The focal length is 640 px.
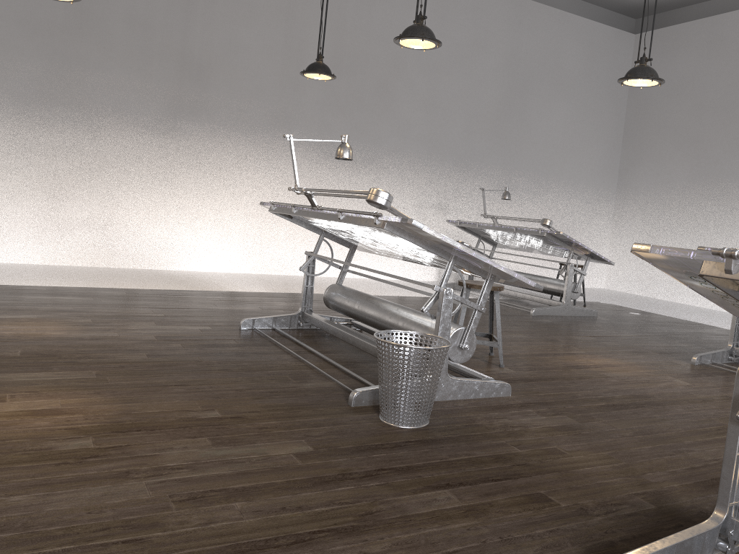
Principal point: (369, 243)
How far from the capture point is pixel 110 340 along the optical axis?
3796mm

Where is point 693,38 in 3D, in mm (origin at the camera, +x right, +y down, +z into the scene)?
(5018, -3173, 9885)

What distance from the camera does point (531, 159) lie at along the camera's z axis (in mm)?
10005

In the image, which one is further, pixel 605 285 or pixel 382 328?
pixel 605 285

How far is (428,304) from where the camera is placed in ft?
10.6

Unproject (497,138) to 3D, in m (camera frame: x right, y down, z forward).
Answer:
(1.93, -1.58, 9.64)

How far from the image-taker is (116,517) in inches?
70.5

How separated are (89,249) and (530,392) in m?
5.35

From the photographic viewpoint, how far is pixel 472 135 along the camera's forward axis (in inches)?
371

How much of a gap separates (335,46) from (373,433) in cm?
650

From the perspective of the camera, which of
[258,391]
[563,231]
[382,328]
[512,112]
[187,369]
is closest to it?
[258,391]

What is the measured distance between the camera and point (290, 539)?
5.81 feet

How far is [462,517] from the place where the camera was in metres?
2.01

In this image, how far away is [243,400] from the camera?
9.63 ft

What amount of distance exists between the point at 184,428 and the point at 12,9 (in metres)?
5.84

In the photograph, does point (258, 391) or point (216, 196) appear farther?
point (216, 196)

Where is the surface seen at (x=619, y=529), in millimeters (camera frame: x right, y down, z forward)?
(794, 909, 2029)

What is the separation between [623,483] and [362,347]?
1805 millimetres

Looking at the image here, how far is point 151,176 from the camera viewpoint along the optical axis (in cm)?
730

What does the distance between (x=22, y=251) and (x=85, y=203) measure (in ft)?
2.62

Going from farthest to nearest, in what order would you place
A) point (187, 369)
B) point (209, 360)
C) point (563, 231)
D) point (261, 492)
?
point (563, 231), point (209, 360), point (187, 369), point (261, 492)

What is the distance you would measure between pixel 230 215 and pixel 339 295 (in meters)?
3.66

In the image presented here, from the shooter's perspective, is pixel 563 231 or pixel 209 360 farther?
pixel 563 231
